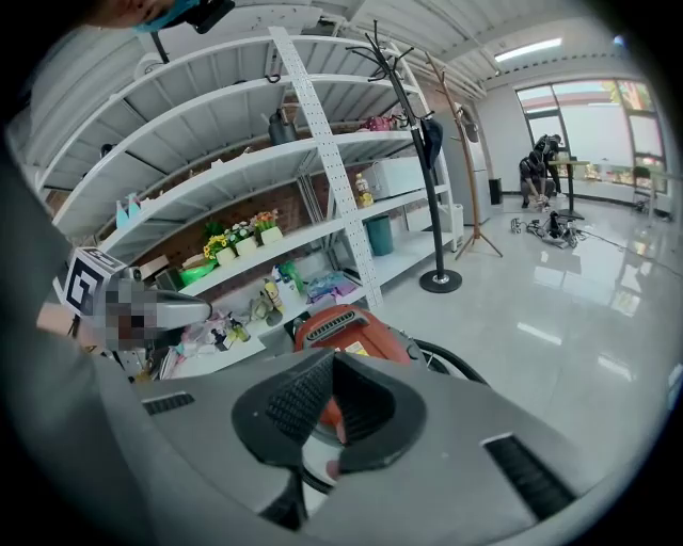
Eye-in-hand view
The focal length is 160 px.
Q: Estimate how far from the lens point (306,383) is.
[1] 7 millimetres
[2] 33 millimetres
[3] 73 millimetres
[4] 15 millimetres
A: [3]
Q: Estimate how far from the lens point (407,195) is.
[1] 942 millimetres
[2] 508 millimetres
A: [1]
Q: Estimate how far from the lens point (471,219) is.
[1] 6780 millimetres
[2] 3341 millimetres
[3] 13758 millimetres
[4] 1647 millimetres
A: [4]
